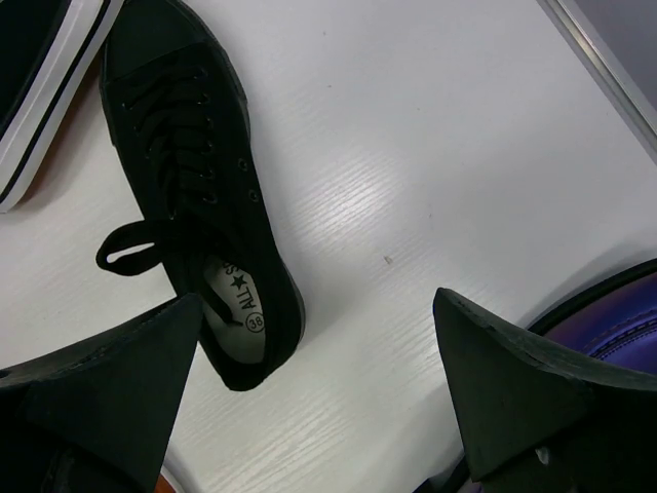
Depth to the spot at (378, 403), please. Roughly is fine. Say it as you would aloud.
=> eleven inches
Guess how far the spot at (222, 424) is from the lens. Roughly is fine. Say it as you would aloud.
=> eleven inches
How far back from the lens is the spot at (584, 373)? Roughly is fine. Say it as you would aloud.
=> three inches
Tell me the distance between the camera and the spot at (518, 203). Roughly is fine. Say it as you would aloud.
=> eleven inches
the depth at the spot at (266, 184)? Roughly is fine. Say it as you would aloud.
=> eleven inches
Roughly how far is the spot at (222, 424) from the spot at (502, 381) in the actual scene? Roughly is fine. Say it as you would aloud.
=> nine inches
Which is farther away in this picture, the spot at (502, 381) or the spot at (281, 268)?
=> the spot at (281, 268)
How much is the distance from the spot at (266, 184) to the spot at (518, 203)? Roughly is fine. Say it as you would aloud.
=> seven inches
